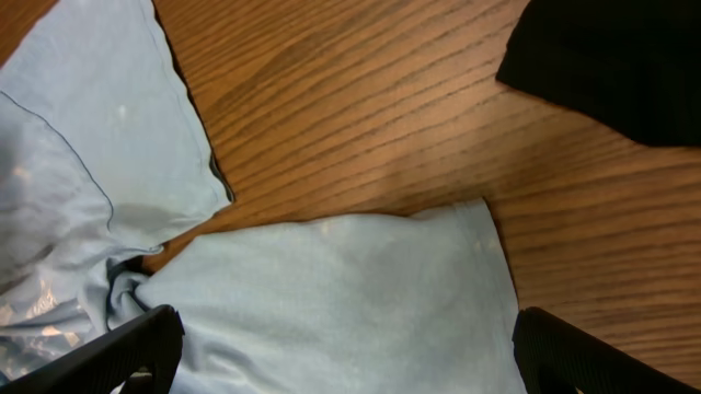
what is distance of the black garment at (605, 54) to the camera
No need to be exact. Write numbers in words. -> fifteen centimetres
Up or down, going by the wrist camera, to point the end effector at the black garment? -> up
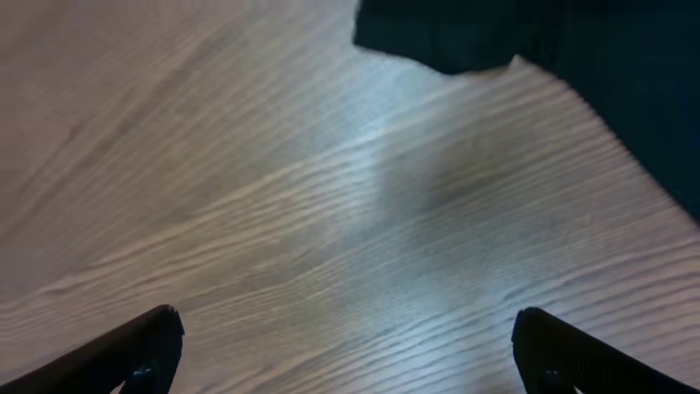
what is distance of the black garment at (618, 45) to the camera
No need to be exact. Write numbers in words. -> twenty-three centimetres
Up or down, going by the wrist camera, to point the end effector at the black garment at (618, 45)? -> up
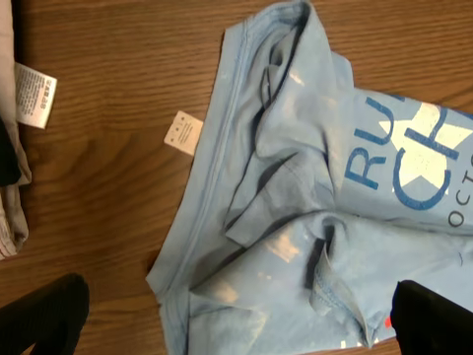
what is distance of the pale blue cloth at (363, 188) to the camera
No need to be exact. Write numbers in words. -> twenty-six centimetres
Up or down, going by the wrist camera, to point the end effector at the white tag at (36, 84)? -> up
